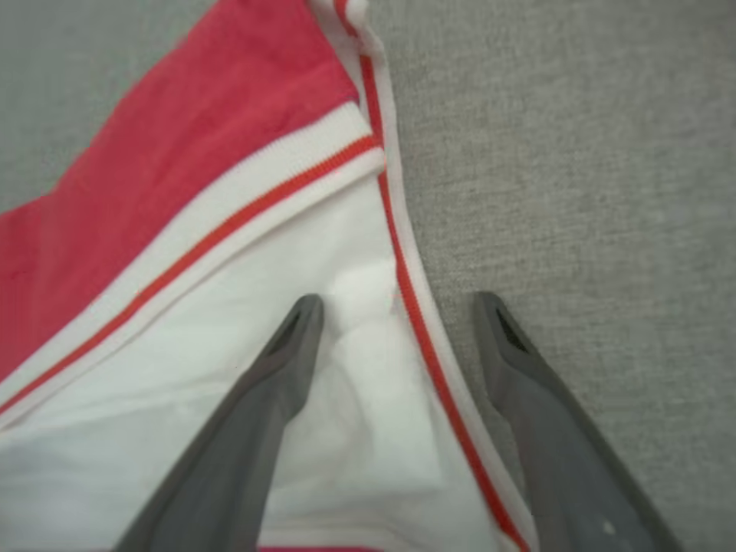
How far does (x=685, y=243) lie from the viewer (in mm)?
84

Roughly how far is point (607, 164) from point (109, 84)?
18.8cm

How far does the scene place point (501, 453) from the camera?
9.0cm

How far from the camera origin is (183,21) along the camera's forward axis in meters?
0.152

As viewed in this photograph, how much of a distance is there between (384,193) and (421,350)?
0.045 meters

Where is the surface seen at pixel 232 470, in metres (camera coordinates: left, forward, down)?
(0.023, 0.064, 0.032)

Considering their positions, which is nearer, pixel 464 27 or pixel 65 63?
pixel 464 27

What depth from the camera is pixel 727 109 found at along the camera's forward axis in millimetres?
85

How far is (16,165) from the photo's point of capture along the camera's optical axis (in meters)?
0.166

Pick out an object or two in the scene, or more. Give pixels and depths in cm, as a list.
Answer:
- striped hem [422,338]: 9.8 cm

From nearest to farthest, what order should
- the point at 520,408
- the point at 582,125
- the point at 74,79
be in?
the point at 520,408, the point at 582,125, the point at 74,79

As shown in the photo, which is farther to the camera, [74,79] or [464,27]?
[74,79]

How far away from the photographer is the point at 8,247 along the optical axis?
155 millimetres

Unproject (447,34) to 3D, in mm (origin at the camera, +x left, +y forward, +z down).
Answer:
(-24, 112, -73)

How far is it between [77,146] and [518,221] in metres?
0.172

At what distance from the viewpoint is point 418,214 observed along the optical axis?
10.4 cm

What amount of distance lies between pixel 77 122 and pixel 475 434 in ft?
0.633

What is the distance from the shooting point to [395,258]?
10.4cm
